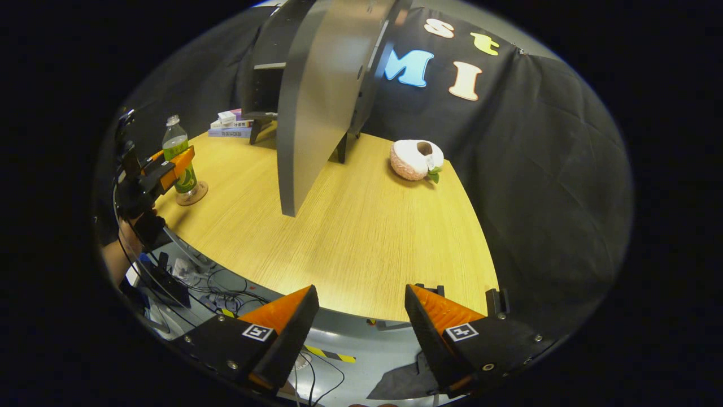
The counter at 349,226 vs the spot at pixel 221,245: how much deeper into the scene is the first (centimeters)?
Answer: Close to 10.8 cm.
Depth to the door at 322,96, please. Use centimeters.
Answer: I'd say 12.8 cm.
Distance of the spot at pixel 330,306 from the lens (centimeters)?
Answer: Roughly 21.2 cm from the viewpoint.
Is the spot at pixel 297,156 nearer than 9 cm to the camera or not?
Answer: No.
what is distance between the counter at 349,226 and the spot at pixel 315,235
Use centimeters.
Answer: Somewhere around 6.9 cm.
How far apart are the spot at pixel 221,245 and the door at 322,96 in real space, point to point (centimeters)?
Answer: 28.9 cm
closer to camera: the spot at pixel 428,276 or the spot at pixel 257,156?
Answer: Pretty sure it's the spot at pixel 428,276.
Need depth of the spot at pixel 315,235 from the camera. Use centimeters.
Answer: It's about 30.2 cm away.
